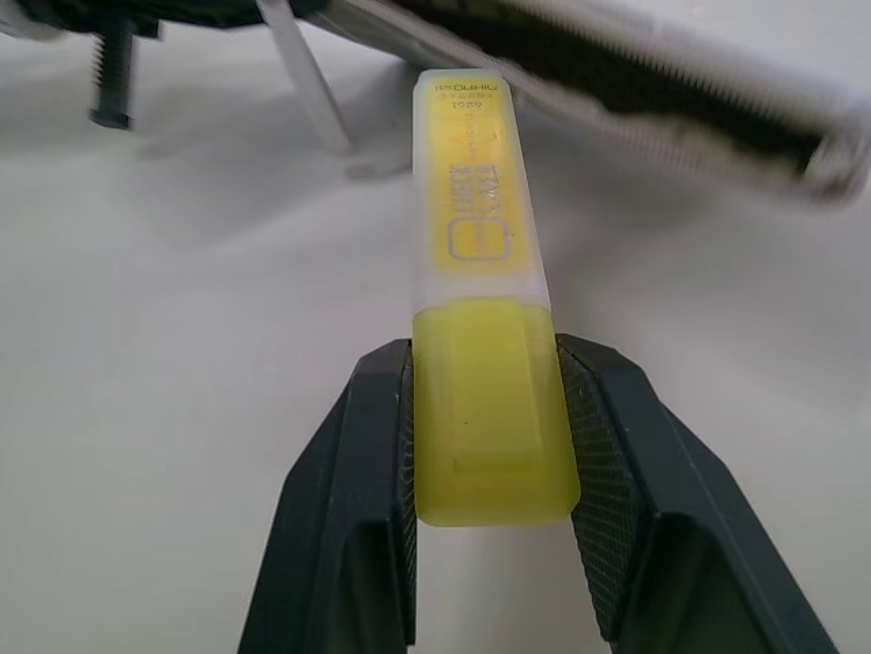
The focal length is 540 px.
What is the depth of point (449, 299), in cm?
9.4
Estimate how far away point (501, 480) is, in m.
0.076
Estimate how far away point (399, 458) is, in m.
0.065
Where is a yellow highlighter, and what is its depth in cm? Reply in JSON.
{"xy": [494, 455], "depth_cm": 7.7}
